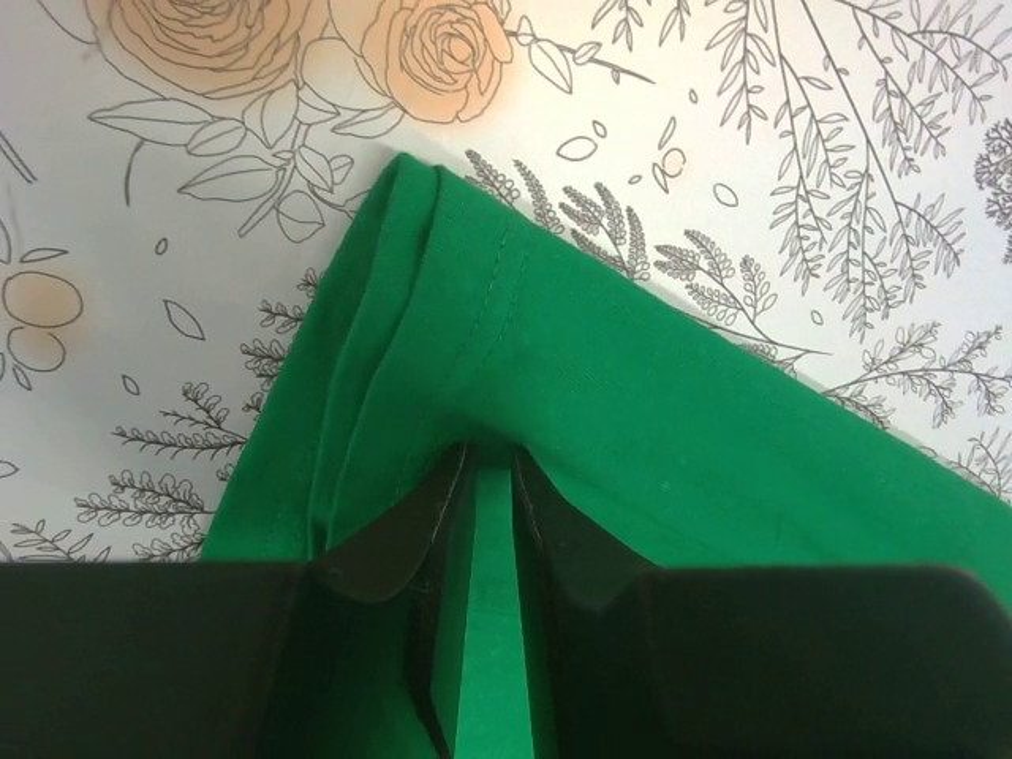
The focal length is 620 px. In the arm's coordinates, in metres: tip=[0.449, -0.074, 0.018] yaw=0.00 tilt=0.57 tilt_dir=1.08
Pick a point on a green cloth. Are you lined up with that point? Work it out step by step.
Green cloth: pixel (459, 323)
Where the gripper would land: (487, 460)
Gap right in the picture ~ -0.007 m
Gap up in the picture ~ 0.035 m
Picture right, in the arm's axes = (cos(yaw), sin(yaw)) = (cos(0.00), sin(0.00)) = (1.000, 0.000)
Picture up, in the arm's axes = (-sin(yaw), cos(yaw)) = (0.000, 1.000)
Move = gap right * picture right + gap up * picture up = -0.007 * (1.000, 0.000) + 0.035 * (0.000, 1.000) = (-0.007, 0.035) m
New position = tip + move = (0.449, -0.074) + (-0.007, 0.035) = (0.442, -0.039) m
Distance to move = sqrt((-0.007)**2 + 0.035**2) = 0.036 m
Lined up (within 0.02 m)? 0.036 >= 0.02, so no
